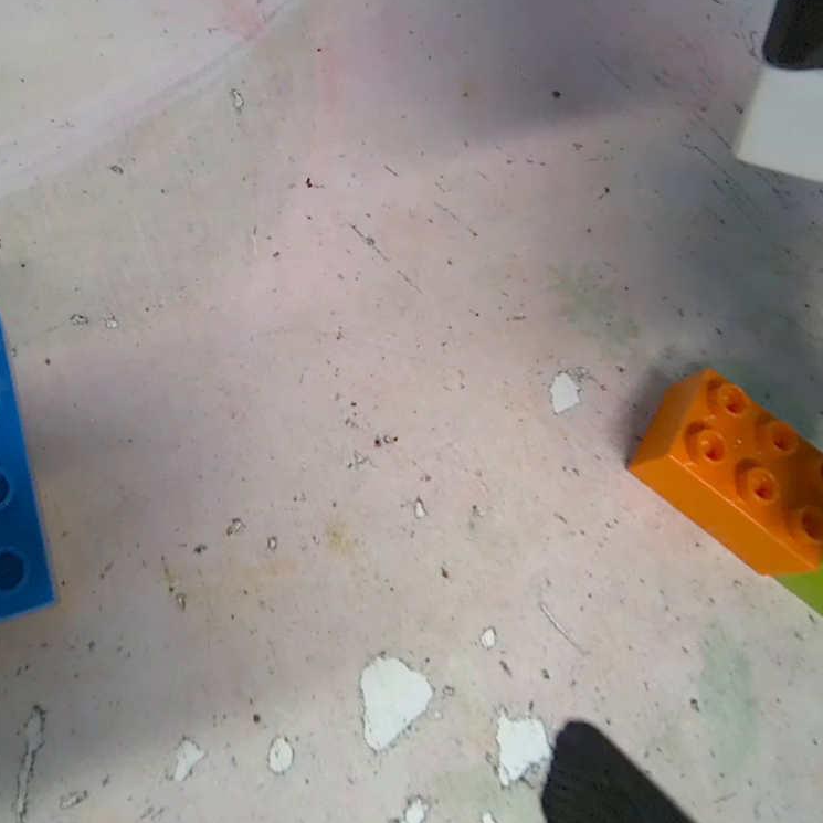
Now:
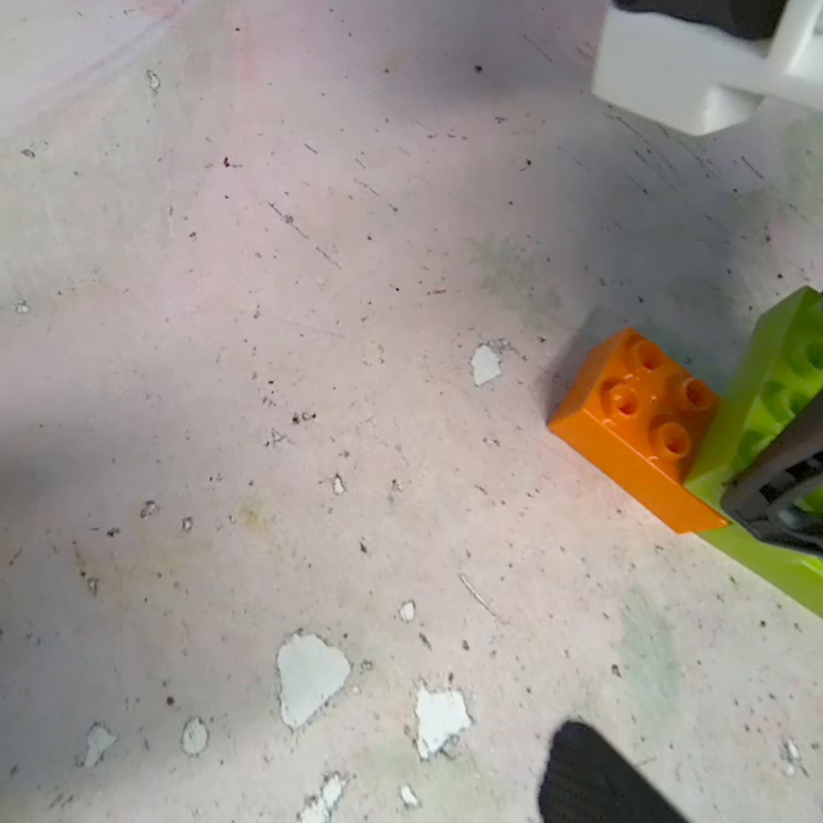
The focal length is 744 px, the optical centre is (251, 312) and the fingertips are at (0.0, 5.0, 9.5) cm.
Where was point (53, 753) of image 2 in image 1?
[143, 766]
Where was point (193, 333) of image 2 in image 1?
[277, 352]
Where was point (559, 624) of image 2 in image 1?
[638, 656]
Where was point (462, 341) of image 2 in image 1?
[541, 369]
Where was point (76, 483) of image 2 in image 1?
[165, 498]
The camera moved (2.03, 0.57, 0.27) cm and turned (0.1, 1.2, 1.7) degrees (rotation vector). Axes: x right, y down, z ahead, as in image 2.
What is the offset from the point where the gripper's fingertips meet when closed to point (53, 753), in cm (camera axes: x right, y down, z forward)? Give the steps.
Same point in image 1: (143, 766)
Lens distortion: small
Corrected for the turn = (143, 766) rotated by (-0.1, -1.2, -1.7) degrees = (141, 772)
Shift in x = 141 − 53 = 88 px
Pixels from centre = 141 − 251 = -110 px
Depth = (focal length × move right − pixels from centre × move ahead) ÷ shift = (744 × 2.03 − (-110) × 0.27) ÷ 88 = (1510.32 − (-29.7)) ÷ 88 = 1540.02 ÷ 88 = 17.5 cm
Right of the camera ≈ -4.6 cm
Down from the camera ≈ 9.7 cm
From the fingertips = (right, down, depth) − fingertips = (-4.6, 9.7, 17.5) − (0.0, 5.0, 9.5) = (-4.6, 4.7, 8.0) cm
Between the fingers? no
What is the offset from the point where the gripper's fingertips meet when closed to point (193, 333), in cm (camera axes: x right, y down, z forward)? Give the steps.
Same point in image 1: (277, 352)
Lens distortion: small
Corrected for the turn = (277, 352) rotated by (-0.1, -1.2, -1.7) degrees = (263, 353)
Shift in x = 263 − 193 = 70 px
Pixels from centre = 263 − 251 = 12 px
Depth = (focal length × move right − pixels from centre × move ahead) ÷ shift = (744 × 2.03 − 12 × 0.27) ÷ 70 = (1510.32 − 3.24) ÷ 70 = 1507.08 ÷ 70 = 21.5 cm
Right of the camera = (x − centre x) × depth ÷ focal length = (193 − 251) × 21.5 ÷ 744 = -1.7 cm
Down from the camera = (y − centre y) × depth ÷ focal length = (333 − 312) × 21.5 ÷ 744 = 0.6 cm
From the fingertips = (right, down, depth) − fingertips = (-1.7, 0.6, 21.5) − (0.0, 5.0, 9.5) = (-1.7, -4.4, 12.0) cm
Between the fingers? no
